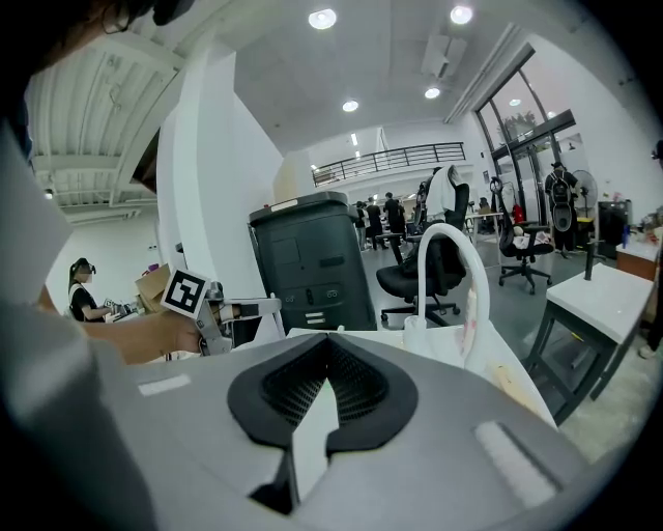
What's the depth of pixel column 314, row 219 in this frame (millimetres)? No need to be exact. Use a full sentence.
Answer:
The distance from the camera to pixel column 314, row 219 is 710 mm.
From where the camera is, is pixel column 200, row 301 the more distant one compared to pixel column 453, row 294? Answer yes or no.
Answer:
No.
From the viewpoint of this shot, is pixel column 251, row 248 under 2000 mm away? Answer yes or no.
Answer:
Yes.
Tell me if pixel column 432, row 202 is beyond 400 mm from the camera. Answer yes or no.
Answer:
Yes.
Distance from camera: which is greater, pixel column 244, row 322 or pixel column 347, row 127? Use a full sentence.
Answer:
Looking at pixel column 244, row 322 and pixel column 347, row 127, the one further back is pixel column 347, row 127.
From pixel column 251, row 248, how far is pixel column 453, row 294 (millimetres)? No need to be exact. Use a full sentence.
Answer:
Taking depth into account, pixel column 251, row 248 and pixel column 453, row 294 are 1861 mm apart.
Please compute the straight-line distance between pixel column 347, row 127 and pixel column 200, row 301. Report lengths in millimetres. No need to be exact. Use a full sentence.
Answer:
A straight line from pixel column 347, row 127 to pixel column 200, row 301 would be 6771 mm long.
